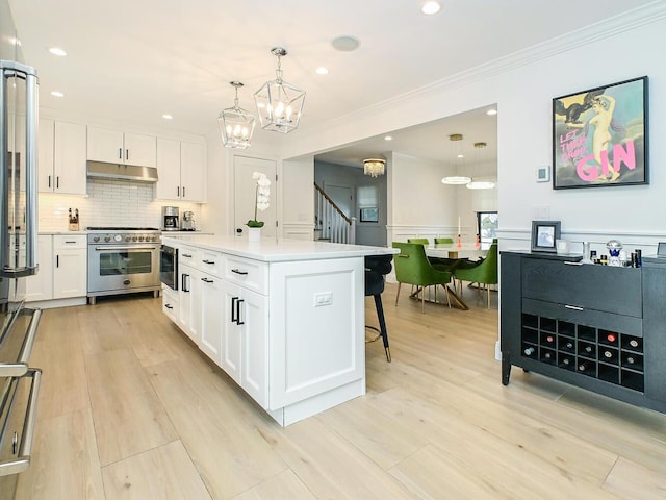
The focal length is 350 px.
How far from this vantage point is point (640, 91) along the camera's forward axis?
2.20m

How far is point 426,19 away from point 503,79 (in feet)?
3.07

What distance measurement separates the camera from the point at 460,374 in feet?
8.18

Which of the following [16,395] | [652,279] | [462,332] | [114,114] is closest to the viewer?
[16,395]

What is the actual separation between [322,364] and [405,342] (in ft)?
4.65

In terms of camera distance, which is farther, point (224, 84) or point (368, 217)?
point (368, 217)

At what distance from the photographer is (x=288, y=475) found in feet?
4.84

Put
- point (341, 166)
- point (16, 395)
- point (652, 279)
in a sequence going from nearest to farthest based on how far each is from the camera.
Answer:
point (16, 395)
point (652, 279)
point (341, 166)

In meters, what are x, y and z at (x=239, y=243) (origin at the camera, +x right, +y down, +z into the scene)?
(-0.71, -0.05, 2.70)

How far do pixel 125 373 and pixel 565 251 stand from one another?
3.06 m

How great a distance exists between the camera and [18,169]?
1065 millimetres

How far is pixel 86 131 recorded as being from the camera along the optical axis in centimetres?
466

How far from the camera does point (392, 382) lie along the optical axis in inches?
92.4

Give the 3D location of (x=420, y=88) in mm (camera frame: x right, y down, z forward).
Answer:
(863, -1588, 3477)

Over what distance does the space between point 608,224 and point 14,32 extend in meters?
3.35

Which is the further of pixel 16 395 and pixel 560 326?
pixel 560 326

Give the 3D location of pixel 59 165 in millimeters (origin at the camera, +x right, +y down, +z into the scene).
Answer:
(-3479, -1080, 4512)

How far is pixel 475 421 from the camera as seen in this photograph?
1.89m

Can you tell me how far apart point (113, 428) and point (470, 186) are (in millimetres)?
5781

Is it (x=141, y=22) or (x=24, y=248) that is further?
(x=141, y=22)

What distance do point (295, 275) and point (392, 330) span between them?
1.97 metres

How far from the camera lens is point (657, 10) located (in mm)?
2150

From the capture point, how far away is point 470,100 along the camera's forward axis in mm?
3145
